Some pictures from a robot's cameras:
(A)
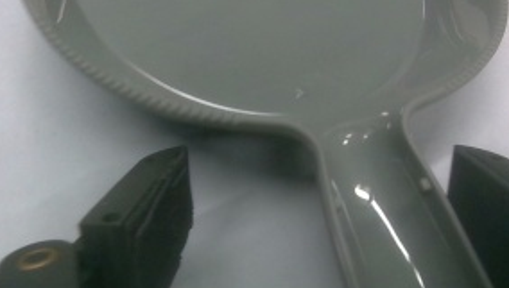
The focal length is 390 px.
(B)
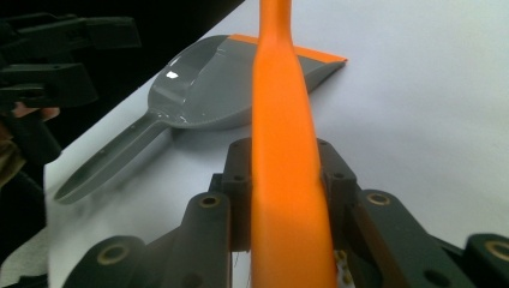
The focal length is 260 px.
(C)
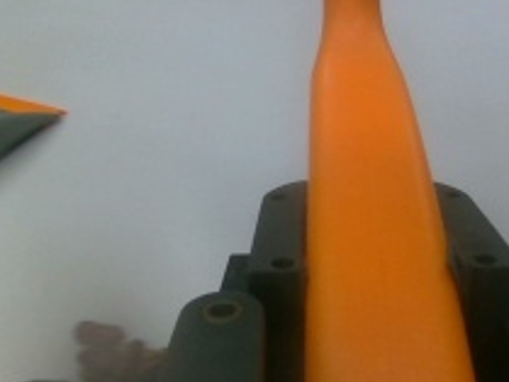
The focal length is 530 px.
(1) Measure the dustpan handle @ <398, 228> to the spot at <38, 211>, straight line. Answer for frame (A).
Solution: 0.105 m or so.
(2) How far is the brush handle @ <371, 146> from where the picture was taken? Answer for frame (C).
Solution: About 0.089 m from the camera.
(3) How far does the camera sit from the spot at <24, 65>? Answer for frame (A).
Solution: The camera is 0.151 m from the spot at <24, 65>.
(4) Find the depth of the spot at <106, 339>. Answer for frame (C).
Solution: 0.177 m.
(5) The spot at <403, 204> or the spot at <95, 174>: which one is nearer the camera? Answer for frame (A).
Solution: Closer: the spot at <403, 204>
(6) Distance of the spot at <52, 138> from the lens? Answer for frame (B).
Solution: Its depth is about 0.226 m.
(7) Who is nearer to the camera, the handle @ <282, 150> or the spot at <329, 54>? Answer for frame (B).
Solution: Going with the handle @ <282, 150>.
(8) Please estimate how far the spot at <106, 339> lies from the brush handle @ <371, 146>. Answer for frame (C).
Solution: I'd say 0.123 m.
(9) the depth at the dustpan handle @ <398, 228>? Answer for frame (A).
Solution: It's roughly 0.074 m from the lens.
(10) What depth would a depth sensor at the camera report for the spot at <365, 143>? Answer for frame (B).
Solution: The spot at <365, 143> sits about 0.168 m away.
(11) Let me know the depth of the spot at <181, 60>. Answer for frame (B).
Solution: 0.308 m.
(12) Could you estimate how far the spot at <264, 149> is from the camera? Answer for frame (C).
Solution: Somewhere near 0.238 m.
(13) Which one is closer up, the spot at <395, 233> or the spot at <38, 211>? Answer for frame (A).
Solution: The spot at <395, 233> is nearer.
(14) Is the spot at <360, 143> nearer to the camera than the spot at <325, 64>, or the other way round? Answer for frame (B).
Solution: The nearer one is the spot at <360, 143>.
